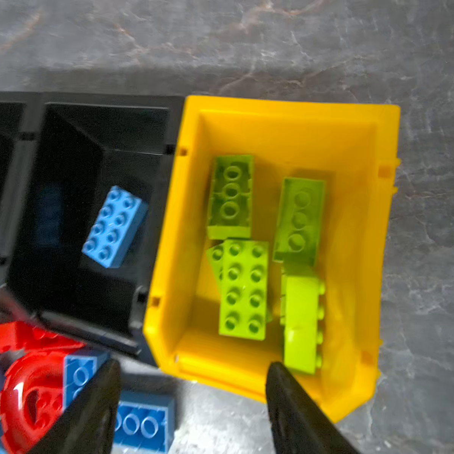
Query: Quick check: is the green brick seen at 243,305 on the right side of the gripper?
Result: Yes
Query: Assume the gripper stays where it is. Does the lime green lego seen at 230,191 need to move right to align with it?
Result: No
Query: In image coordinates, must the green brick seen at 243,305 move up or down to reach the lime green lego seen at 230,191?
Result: Up
